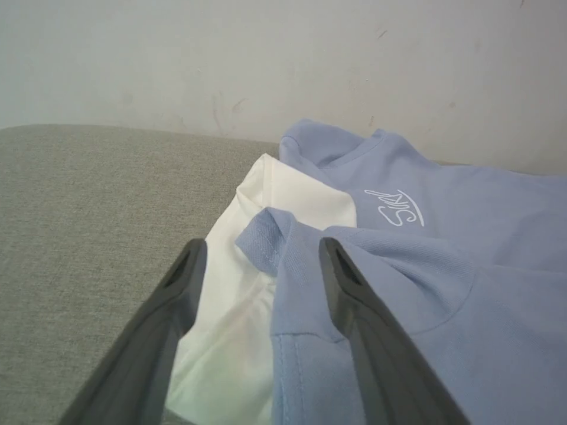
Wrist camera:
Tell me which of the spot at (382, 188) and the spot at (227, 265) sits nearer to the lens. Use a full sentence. Checking the spot at (382, 188) against the spot at (227, 265), the one with less depth is the spot at (227, 265).
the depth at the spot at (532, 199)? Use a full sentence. In camera coordinates, the spot at (532, 199) has a depth of 31.0 cm.
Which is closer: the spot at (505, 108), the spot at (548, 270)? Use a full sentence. Of the spot at (505, 108) and the spot at (548, 270), the camera is closer to the spot at (548, 270).
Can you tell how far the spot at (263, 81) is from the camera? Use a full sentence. The photo places the spot at (263, 81) at a depth of 44.9 cm.
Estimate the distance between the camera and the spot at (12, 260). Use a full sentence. In camera coordinates, the spot at (12, 260) has a depth of 18.6 cm.
